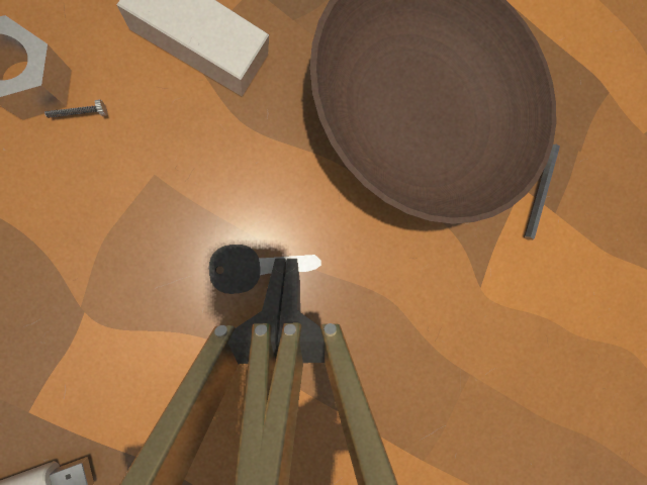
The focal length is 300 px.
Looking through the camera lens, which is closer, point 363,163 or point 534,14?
point 363,163

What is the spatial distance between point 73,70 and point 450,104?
0.203m

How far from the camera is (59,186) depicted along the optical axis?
0.137 metres

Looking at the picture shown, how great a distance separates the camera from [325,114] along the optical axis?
13.9 centimetres

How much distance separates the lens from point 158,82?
151mm

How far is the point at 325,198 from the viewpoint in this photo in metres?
0.165

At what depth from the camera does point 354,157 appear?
15.4 centimetres

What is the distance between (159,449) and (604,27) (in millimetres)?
371

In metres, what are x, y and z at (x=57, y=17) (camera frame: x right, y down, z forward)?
(-0.128, -0.108, 0.143)

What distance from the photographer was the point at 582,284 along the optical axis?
20.0 centimetres

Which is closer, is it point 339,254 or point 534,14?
point 339,254

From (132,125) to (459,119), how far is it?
183 millimetres

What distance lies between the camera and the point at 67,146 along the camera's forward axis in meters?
0.139

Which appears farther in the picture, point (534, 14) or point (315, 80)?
point (534, 14)

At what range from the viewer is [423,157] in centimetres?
17.7

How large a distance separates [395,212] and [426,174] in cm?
3.0

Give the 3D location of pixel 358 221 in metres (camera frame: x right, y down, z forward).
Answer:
(0.020, -0.012, 0.168)
